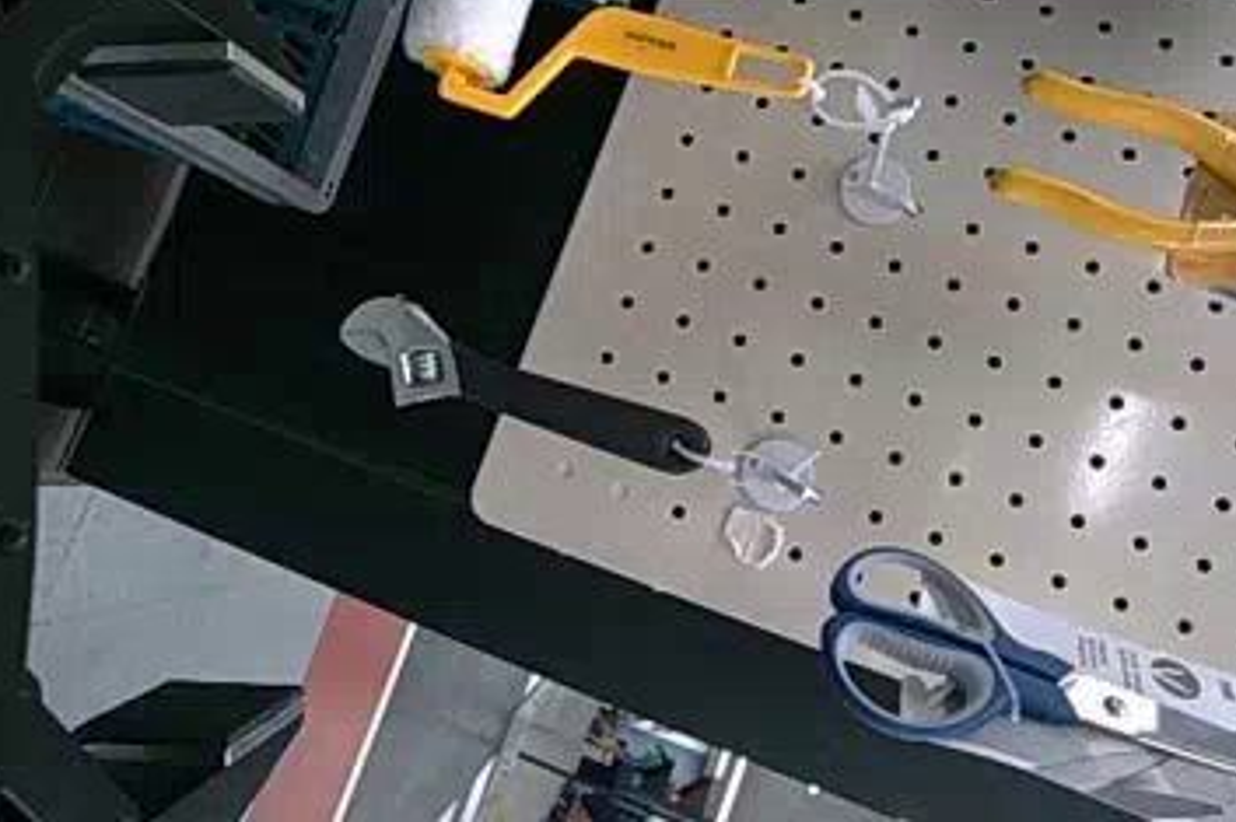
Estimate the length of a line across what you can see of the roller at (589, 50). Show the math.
Physical span ≈ 14.4 cm
Opposite edges: (407, 50), (782, 50)
Span in pixels = 782 - 407 = 375 px
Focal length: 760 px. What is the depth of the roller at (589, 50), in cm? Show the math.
Distance = focal length · physical span / span in pixels = 760 · 14.4 / 375 = 29.2 cm
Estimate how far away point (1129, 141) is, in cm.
35.7
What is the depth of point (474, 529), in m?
0.413
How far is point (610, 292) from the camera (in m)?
0.372
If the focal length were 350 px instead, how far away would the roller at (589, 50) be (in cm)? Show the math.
Distance = focal length · physical span / span in pixels = 350 · 14.4 / 375 = 13.4 cm
